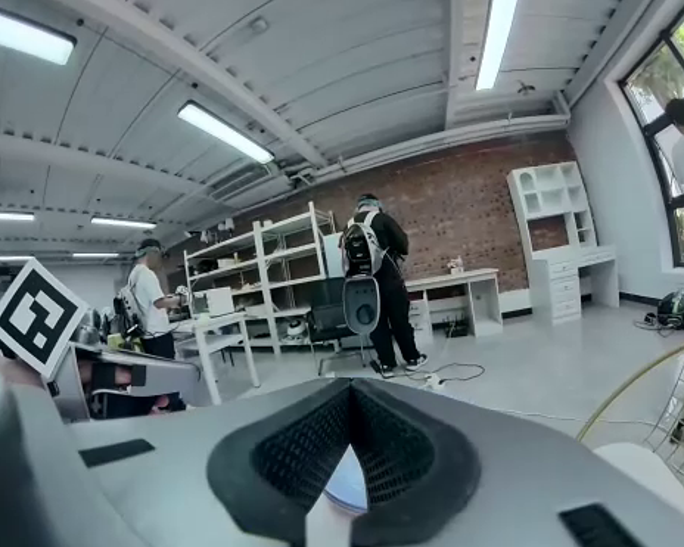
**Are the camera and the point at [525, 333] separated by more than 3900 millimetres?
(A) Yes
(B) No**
B

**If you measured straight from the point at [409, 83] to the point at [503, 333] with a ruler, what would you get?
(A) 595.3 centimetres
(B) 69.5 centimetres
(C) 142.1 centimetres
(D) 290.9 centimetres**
D

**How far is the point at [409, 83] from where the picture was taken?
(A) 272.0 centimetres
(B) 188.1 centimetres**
B

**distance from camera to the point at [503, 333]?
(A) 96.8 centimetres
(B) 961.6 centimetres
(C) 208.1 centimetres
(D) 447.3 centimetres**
C

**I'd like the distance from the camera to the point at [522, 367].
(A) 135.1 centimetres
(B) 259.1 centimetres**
A

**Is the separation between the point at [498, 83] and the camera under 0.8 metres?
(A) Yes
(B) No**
B

